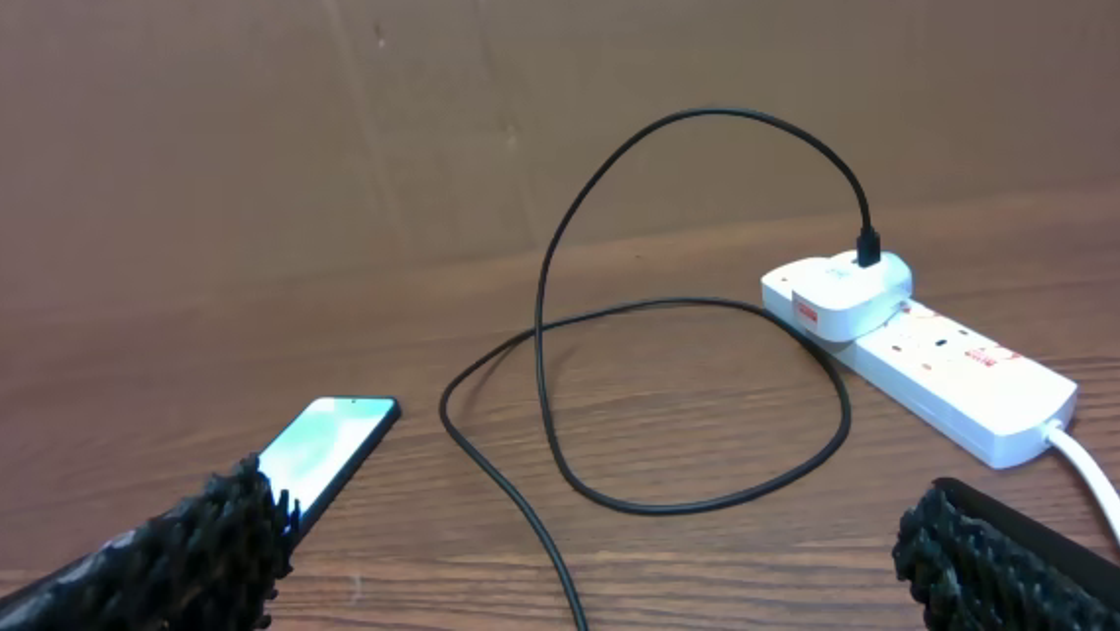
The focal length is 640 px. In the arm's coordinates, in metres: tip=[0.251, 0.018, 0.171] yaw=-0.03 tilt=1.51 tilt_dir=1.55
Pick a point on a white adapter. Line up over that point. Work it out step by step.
White adapter: pixel (836, 291)
Spot straight below the gripper: below the image
Error right in the image ≈ 0.109 m
Error up in the image ≈ 0.265 m
Image right, in the arm's axes = (cos(yaw), sin(yaw)) = (cos(-0.03), sin(-0.03)) = (1.000, -0.030)
Image up, in the arm's axes = (-sin(yaw), cos(yaw)) = (0.030, 1.000)
Move = error right × image right + error up × image up = 0.109 × (1.000, -0.030) + 0.265 × (0.030, 1.000) = (0.117, 0.262) m
Target = tip + move = (0.251, 0.018) + (0.117, 0.262) = (0.368, 0.280) m
Distance to move = √(0.117² + 0.262²) = 0.287 m
Lined up before moving (within 0.02 m)? 0.287 ≥ 0.02, so no
